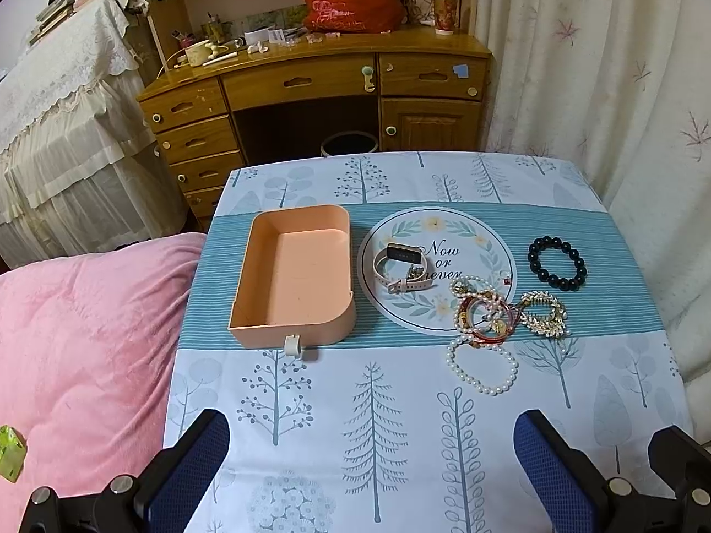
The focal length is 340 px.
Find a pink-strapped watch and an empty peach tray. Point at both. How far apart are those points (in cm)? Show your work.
Pink-strapped watch: at (400, 268), depth ≈ 41.5 cm
Empty peach tray: at (292, 280), depth ≈ 41.4 cm
Difference in the image plane ≈ 13.5 cm
Depth difference = 41.5 - 41.4 = 0.1 cm
Distance = √(difference in the image plane² + depth difference²) = √(13.5² + 0.1²) = 13.5 cm
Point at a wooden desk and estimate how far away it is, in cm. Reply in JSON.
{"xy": [315, 87], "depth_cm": 86.6}
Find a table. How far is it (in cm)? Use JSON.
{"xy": [370, 494], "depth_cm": 29.0}
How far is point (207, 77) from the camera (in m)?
0.788
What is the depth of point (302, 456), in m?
0.311
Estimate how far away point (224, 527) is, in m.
0.273
